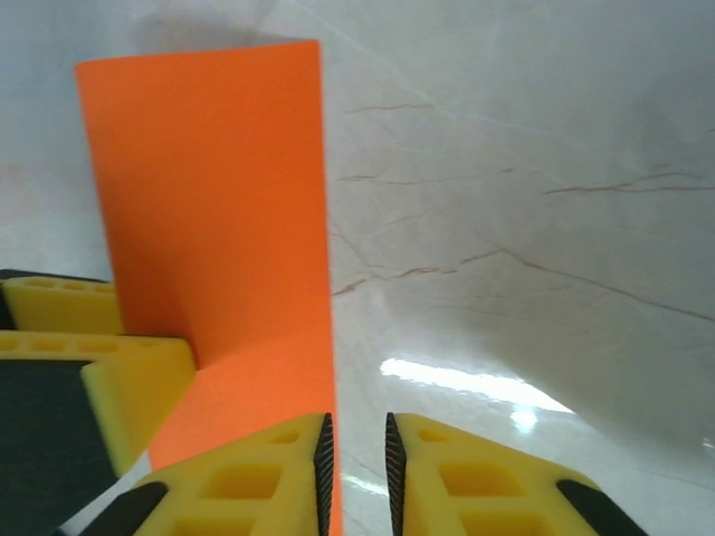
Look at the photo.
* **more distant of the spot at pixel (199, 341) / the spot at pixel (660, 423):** The spot at pixel (199, 341)
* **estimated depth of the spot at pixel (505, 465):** 67 mm
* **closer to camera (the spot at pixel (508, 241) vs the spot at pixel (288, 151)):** The spot at pixel (508, 241)
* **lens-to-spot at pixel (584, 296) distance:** 90 mm
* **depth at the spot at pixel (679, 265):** 79 mm
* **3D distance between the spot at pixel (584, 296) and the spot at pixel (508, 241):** 19 mm
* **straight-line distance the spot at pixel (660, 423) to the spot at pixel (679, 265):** 33 mm
